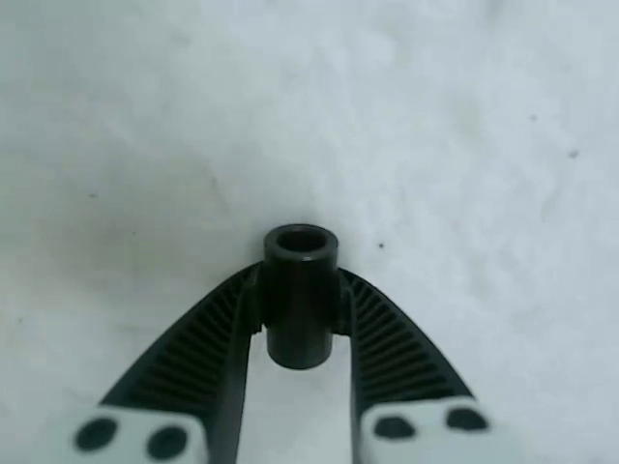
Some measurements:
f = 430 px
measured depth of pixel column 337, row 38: 4 in
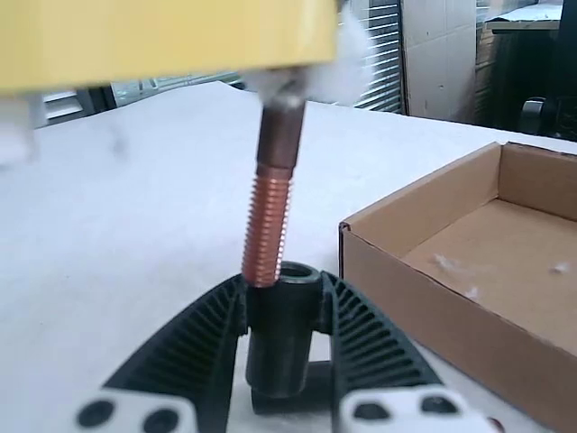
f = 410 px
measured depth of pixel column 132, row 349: 8 in
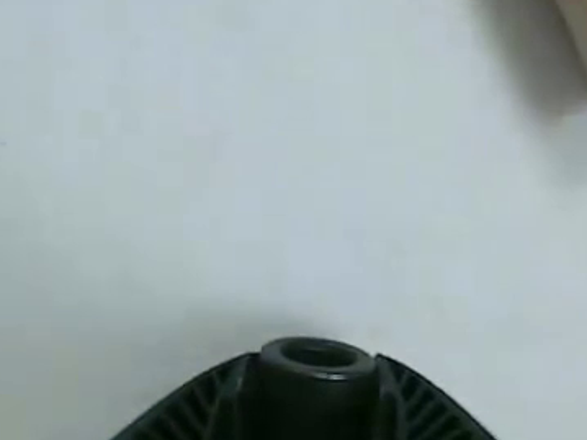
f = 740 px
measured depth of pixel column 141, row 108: 5 in
